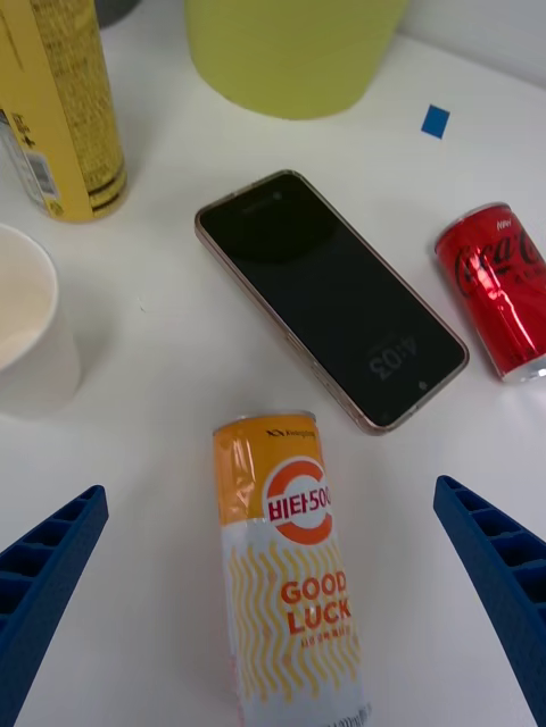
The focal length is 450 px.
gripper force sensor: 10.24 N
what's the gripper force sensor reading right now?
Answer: 10.24 N
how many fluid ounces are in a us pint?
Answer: 16 us fluid ounces
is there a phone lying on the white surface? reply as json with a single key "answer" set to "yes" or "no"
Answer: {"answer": "yes"}
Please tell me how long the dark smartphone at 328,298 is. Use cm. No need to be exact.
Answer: It measures roughly 16 cm.
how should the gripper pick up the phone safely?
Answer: grip it gently by its side edges and avoid pressing on the screen.
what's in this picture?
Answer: a white surface with some drink cans, a phone, a white cup and a yellow-green container, seen between two dark blue gripper fingers.
